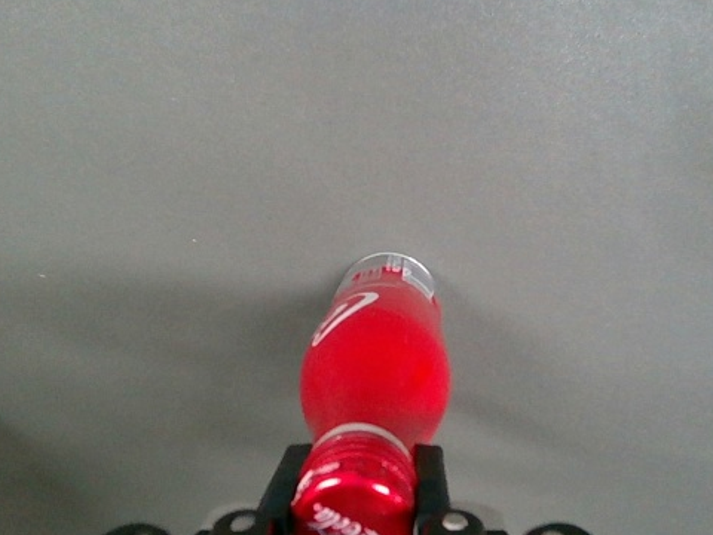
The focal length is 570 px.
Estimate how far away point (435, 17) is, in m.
0.270
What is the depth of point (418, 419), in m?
0.162
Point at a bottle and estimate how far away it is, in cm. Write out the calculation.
Pixel: (376, 369)
Edges: (304, 411), (440, 421)
Apparent span = √((440 - 304)² + (421 - 411)²) = 136 px
Real span ≈ 4.2 cm
Distance = focal length · real span / apparent span = 570 · 4.2 / 136 = 17.6 cm
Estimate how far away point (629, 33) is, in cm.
26.9
